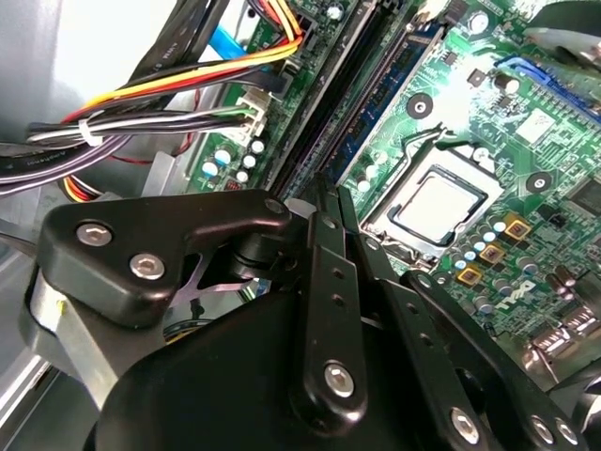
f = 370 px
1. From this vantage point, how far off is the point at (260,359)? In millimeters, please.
Looks like 71 mm.
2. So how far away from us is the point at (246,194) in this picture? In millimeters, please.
It's roughly 118 mm from the lens.
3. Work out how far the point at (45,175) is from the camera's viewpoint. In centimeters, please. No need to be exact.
Looks like 13 cm.
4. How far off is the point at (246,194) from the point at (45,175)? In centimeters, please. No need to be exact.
Just about 8 cm.
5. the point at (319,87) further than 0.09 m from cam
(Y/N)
Y
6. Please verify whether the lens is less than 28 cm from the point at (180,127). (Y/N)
Y
